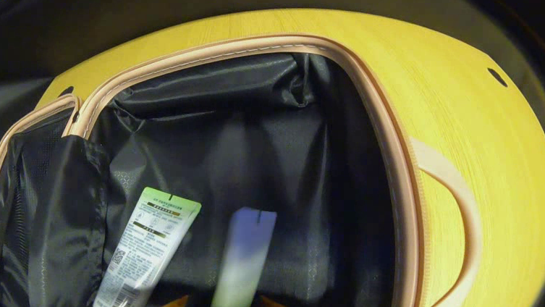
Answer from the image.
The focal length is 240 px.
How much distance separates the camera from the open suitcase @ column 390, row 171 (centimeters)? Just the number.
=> 11.1
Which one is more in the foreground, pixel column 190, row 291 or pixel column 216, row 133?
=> pixel column 190, row 291
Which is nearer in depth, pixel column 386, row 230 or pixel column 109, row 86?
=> pixel column 386, row 230
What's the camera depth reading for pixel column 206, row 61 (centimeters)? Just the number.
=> 17.0
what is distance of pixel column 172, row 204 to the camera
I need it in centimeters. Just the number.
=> 16.0
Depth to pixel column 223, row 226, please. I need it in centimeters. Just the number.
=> 15.3
